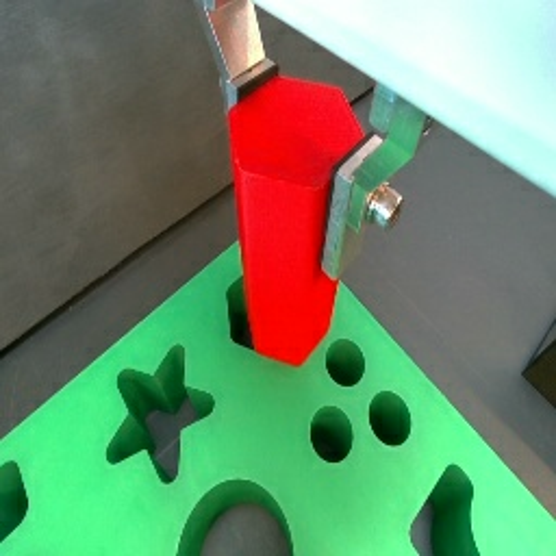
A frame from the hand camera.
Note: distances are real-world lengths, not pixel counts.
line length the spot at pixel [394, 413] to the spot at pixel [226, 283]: 0.114 meters
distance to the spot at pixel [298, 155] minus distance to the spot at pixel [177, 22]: -0.162 meters
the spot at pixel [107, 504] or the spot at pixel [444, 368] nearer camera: the spot at pixel [107, 504]
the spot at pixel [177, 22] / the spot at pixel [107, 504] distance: 0.267 meters
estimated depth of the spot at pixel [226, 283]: 0.215 meters
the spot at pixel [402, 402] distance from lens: 0.180 meters
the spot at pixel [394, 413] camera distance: 0.189 meters
